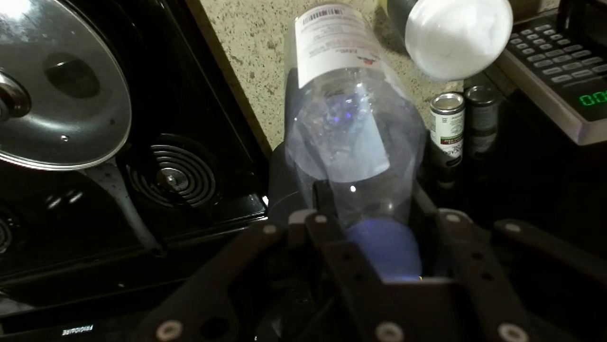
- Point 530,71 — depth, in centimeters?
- 37.7 centimeters
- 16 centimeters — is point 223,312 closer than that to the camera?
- yes
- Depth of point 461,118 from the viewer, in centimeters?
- 55.0 centimeters
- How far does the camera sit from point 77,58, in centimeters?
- 44.8 centimeters
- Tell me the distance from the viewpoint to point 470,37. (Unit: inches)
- 11.6 inches
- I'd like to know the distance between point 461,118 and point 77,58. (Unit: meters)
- 0.553 meters
